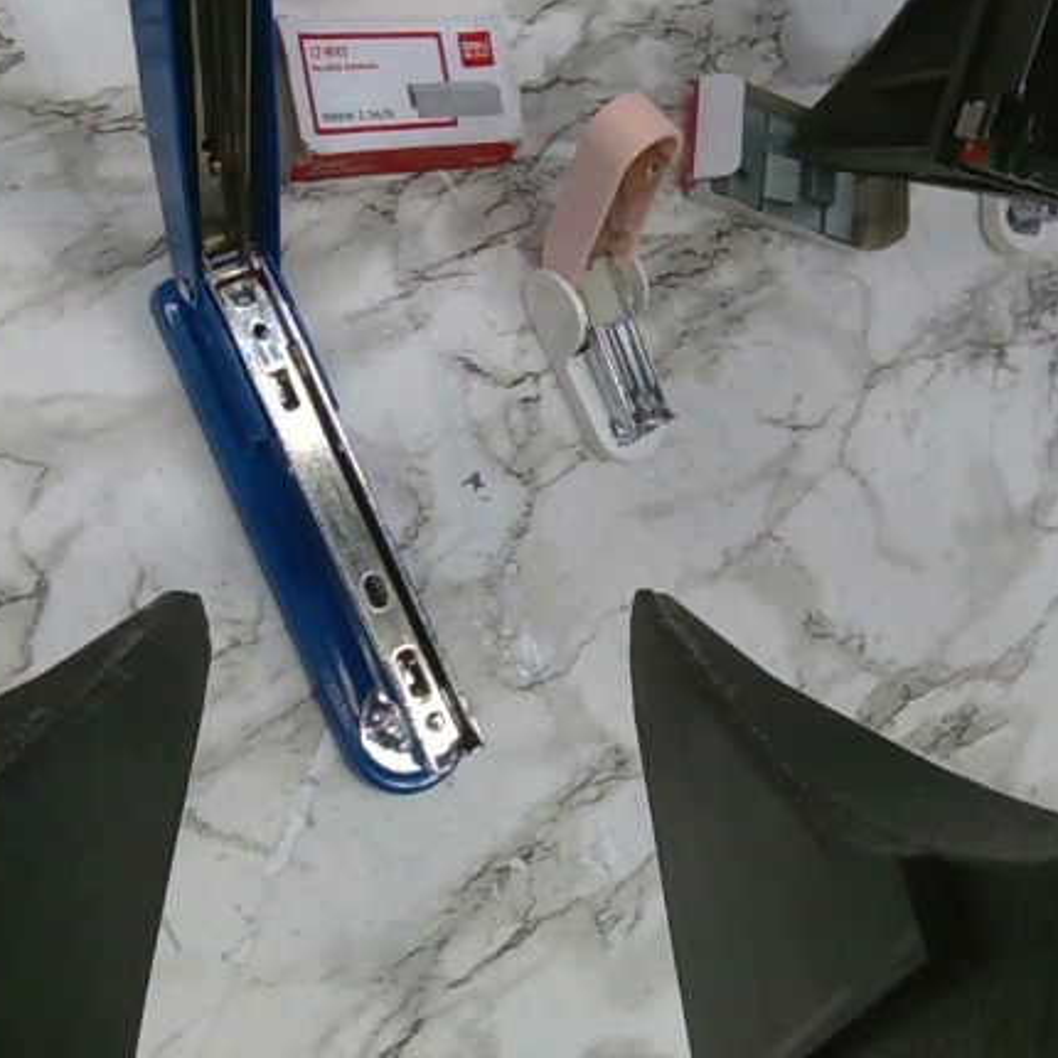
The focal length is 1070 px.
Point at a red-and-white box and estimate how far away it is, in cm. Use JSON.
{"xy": [402, 84], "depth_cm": 29.1}
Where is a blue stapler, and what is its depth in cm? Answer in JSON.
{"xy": [215, 321], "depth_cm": 25.8}
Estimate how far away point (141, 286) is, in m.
0.275
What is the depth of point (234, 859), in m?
0.279
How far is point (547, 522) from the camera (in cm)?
32.2
